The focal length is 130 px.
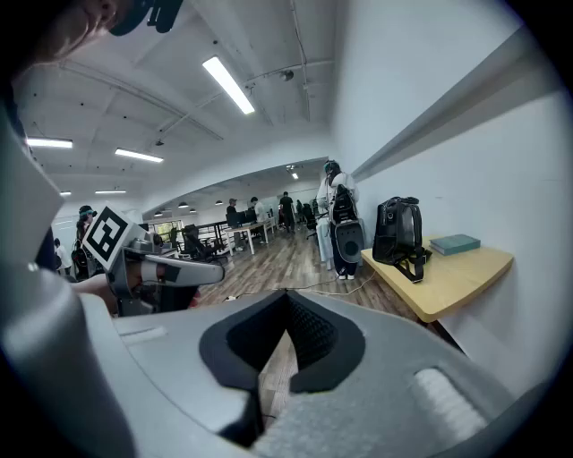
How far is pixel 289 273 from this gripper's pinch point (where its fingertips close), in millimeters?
2070

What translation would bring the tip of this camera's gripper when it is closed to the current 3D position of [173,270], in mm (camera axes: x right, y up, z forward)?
(-118, 2, 13)

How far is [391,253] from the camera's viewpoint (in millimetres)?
505

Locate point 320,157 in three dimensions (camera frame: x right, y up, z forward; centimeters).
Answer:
(68.3, 136.3, 257.0)

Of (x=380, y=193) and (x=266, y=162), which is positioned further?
(x=266, y=162)

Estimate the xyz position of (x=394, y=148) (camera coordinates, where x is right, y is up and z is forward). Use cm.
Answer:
(95.4, 67.7, 91.7)

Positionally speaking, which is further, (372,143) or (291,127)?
(291,127)

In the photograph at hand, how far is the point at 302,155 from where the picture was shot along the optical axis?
8.560 feet

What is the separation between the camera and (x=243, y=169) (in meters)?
2.84

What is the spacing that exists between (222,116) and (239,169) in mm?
1193

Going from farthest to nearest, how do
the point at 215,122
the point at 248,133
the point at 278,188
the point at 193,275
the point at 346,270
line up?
the point at 278,188 > the point at 248,133 > the point at 215,122 > the point at 346,270 > the point at 193,275

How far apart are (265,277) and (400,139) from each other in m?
2.29

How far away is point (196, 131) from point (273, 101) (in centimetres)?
187.4

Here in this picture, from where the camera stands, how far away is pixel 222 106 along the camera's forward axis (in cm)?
188.3

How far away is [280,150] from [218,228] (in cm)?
250.5

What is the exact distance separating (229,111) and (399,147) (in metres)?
2.87

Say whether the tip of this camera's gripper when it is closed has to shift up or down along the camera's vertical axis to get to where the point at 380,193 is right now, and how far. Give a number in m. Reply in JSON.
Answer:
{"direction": "up", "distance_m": 0.413}

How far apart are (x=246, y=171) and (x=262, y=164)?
399 millimetres

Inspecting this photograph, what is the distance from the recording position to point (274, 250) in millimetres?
3184

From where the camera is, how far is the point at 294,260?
2494 mm

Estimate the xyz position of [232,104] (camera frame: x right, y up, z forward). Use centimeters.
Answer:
(-100.0, 221.5, 190.2)

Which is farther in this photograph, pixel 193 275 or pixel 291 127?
pixel 291 127

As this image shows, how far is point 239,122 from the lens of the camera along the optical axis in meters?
2.47

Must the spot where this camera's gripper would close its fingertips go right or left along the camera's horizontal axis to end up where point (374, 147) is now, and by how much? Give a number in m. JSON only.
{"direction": "right", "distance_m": 0.854}

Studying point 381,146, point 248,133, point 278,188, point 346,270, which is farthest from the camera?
point 278,188

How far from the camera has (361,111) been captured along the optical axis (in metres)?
1.06

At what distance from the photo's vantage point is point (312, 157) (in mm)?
2583
